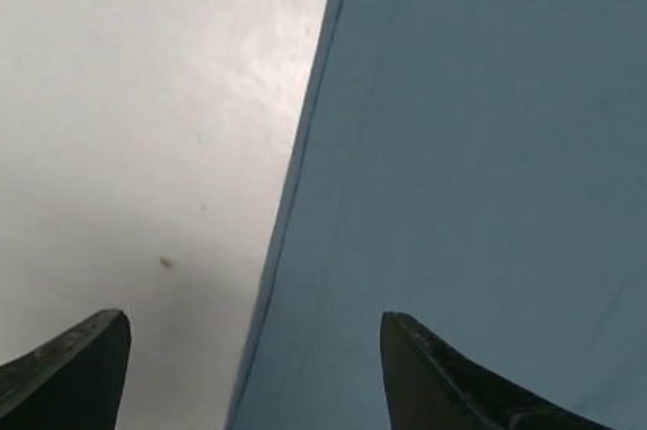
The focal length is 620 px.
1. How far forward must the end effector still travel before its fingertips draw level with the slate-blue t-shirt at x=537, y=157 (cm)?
13.0 cm.
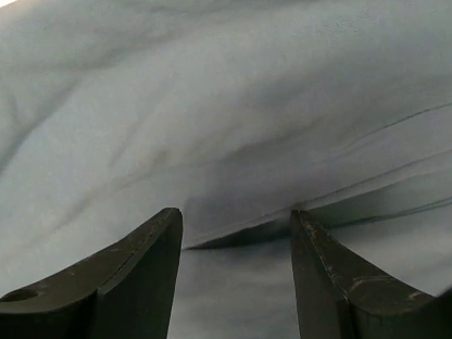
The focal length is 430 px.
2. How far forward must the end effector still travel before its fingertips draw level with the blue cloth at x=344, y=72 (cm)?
3.7 cm.
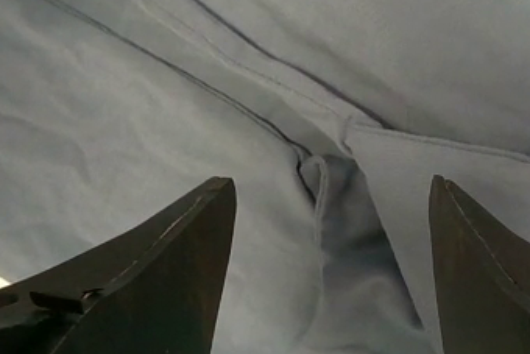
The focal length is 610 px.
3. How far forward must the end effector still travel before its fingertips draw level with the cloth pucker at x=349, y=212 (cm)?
3.1 cm.
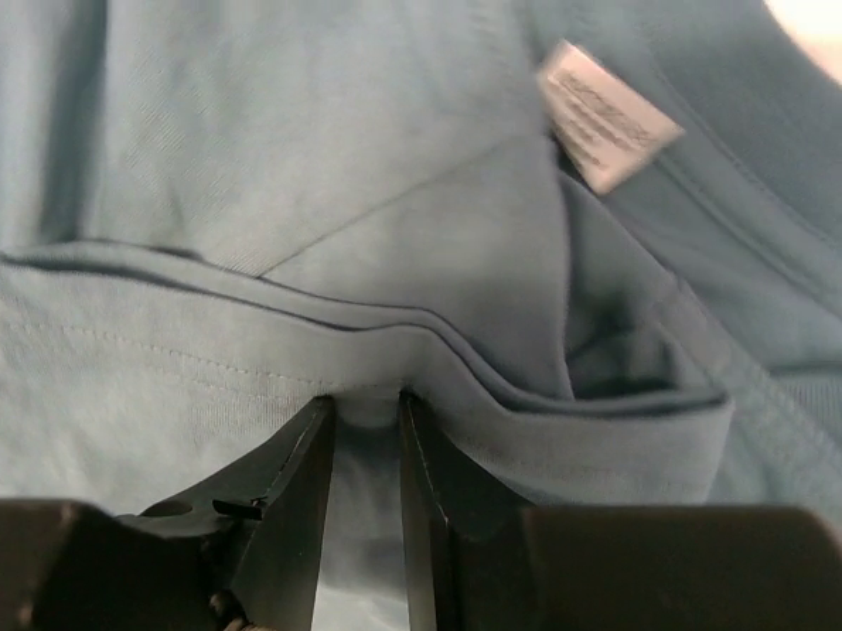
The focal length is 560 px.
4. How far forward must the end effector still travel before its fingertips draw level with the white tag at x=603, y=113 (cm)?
2.2 cm.
